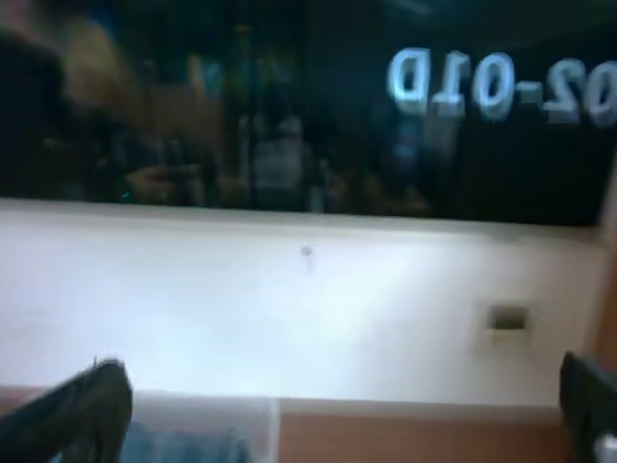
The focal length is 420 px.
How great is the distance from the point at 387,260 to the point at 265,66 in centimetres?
41.7

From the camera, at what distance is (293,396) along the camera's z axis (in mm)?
889

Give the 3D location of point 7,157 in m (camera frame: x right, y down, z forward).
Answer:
(-0.555, -0.136, 0.788)

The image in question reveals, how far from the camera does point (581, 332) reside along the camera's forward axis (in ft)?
2.71

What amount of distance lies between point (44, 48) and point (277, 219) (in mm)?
496

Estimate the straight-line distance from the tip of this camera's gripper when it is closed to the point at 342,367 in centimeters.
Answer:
81.1

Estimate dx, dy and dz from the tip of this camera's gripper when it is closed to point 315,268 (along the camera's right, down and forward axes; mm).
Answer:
(10, 36, 709)

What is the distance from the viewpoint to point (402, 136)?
0.76 metres

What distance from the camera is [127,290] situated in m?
0.83

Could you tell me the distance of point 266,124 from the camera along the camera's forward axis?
76.2cm

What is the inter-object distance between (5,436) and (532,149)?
86.3 centimetres

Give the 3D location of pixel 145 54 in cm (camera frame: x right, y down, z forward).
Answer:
(-28.2, -30.7, 73.3)

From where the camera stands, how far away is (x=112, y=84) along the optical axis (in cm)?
74.8

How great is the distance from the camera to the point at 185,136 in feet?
2.53

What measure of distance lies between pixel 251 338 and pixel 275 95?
0.47m

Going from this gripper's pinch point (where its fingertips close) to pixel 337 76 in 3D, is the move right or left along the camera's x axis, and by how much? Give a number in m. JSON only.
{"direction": "right", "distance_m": 0.048}

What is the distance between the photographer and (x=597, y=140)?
758 mm

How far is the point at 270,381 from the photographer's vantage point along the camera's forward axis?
2.887ft

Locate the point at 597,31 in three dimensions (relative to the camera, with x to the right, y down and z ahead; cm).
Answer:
(51.0, -35.4, 70.6)

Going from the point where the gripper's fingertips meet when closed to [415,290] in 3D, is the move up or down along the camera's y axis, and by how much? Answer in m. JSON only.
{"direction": "down", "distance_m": 0.080}

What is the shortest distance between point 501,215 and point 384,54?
1.243ft

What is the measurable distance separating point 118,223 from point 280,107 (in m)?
0.37
